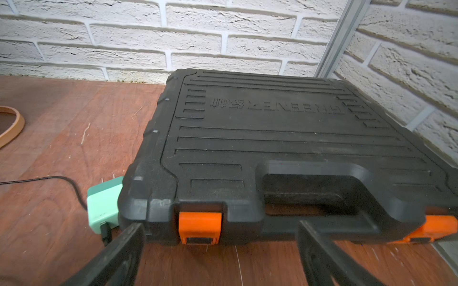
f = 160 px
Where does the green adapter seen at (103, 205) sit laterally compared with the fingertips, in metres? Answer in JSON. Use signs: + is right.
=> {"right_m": -0.123}
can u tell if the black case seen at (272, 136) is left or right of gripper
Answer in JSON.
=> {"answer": "right"}
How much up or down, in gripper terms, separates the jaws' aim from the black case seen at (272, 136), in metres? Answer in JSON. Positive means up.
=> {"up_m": 0.009}
